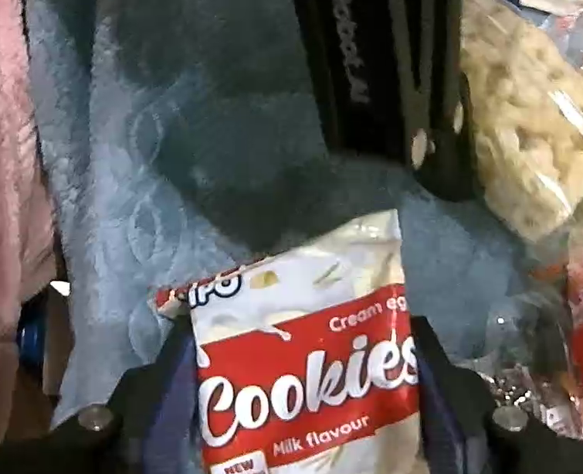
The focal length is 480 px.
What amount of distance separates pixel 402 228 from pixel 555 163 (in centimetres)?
5.2

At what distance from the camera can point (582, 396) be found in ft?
0.395

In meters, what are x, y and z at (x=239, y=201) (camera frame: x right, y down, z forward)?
(-0.015, -0.010, 0.136)

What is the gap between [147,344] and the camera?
122 mm

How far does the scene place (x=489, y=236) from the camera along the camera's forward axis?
145 millimetres

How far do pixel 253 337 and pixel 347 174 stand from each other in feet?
0.202

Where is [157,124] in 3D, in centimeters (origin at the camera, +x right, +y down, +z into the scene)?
(-4.2, -3.4, 14.0)

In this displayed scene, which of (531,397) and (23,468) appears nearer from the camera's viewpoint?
(23,468)

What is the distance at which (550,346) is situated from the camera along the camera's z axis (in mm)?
135

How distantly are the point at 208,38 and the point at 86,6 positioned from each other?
0.187 feet

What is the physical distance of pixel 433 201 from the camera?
0.478 ft

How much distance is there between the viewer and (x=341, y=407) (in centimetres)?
10.2

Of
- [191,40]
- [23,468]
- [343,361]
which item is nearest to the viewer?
[23,468]

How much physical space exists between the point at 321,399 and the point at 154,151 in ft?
0.281

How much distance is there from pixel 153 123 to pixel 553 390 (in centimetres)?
15.1

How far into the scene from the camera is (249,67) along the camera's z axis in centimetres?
15.0

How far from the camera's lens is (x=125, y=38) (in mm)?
148

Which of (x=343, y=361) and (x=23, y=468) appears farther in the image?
(x=343, y=361)

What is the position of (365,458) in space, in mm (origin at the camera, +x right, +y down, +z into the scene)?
(17, 51, 99)

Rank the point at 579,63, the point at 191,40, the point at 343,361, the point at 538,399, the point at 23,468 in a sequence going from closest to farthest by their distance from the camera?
1. the point at 23,468
2. the point at 343,361
3. the point at 538,399
4. the point at 191,40
5. the point at 579,63

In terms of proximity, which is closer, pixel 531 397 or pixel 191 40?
pixel 531 397

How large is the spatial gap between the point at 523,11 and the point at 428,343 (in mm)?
168

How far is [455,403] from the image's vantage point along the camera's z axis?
0.084 m
